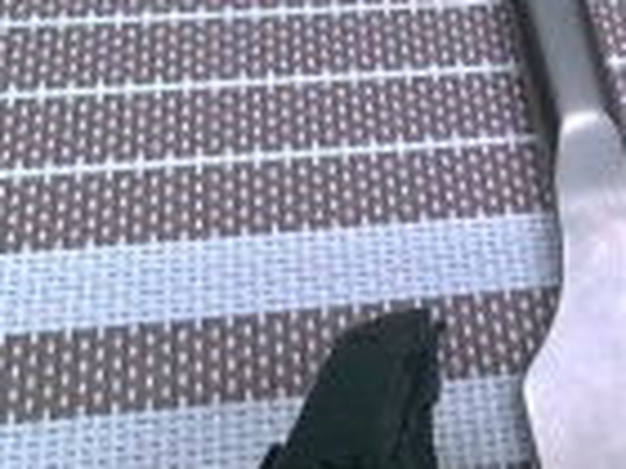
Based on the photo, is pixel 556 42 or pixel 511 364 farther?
pixel 556 42

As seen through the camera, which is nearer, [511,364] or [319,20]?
[511,364]

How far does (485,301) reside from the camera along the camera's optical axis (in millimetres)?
120

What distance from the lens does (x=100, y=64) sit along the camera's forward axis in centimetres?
14.5

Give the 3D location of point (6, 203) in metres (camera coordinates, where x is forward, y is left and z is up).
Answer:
(0.134, 0.038, 0.003)

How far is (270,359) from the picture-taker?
0.119 m

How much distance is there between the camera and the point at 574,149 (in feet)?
0.418

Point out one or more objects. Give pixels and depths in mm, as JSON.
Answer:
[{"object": "knife", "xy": [614, 368], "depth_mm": 110}, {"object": "striped placemat", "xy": [185, 149], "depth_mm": 136}]

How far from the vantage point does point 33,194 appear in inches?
5.28

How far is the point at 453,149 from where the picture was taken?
5.23 inches

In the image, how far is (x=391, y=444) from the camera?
8.1cm

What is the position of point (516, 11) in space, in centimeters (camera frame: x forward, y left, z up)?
(14.3, -3.0, 3.2)

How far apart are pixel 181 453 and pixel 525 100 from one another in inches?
2.63

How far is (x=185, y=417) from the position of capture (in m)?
0.116

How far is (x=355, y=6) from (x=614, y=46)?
38mm

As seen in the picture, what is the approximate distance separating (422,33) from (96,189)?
50 mm
